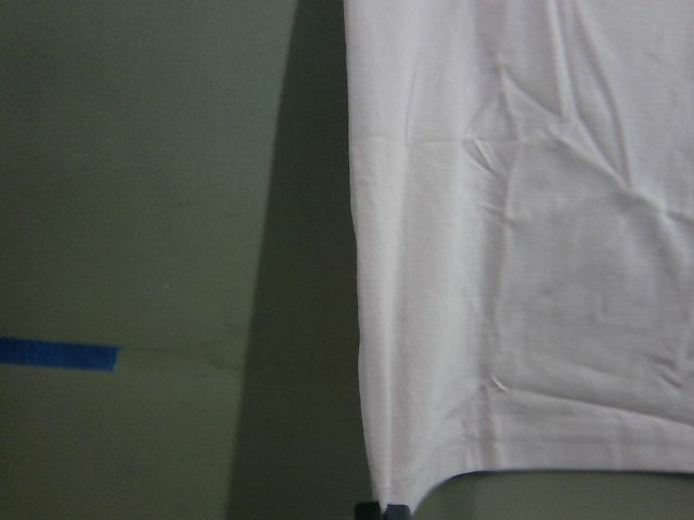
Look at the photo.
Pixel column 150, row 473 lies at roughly 19.8 centimeters from the camera.
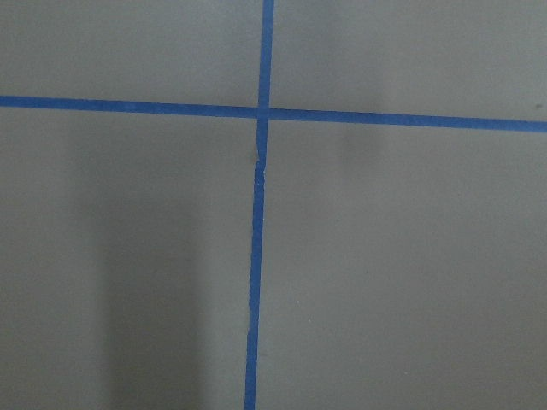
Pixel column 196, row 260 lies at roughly 36.5 centimeters from the camera.
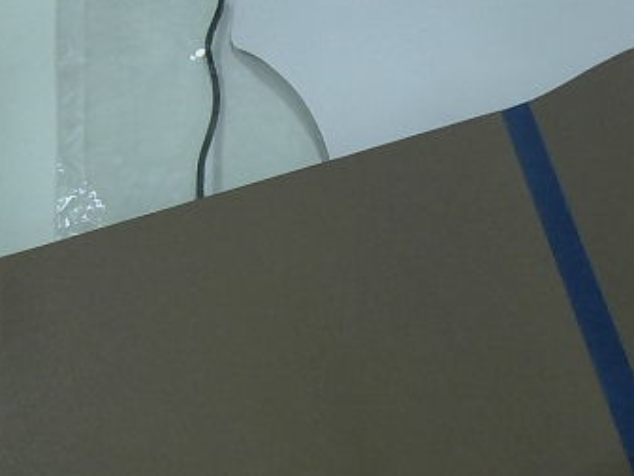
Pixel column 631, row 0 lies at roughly 44.7 centimeters from the camera.
